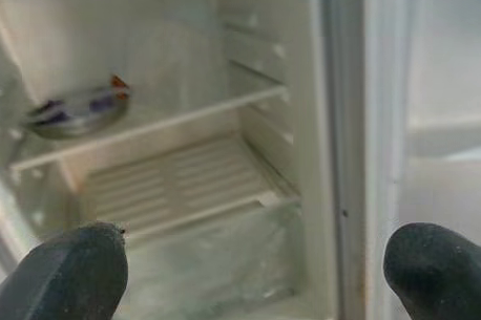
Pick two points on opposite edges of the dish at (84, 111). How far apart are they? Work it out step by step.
Actual span ≈ 13.0 cm
Opposite edges: (30, 132), (130, 94)
Apparent span = √((130 − 30)² + (132 − 94)²) = 107 px
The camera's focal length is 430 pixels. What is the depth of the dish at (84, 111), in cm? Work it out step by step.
Distance from the camera = focal length × actual span ÷ apparent span = 430 × 13.0 ÷ 107 = 52.2 cm
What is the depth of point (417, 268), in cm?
9.0
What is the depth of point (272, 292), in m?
0.694
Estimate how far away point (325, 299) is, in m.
0.724
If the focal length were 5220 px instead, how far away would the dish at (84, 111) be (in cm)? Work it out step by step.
Distance from the camera = focal length × actual span ÷ apparent span = 5220 × 13.0 ÷ 107 = 634.2 cm
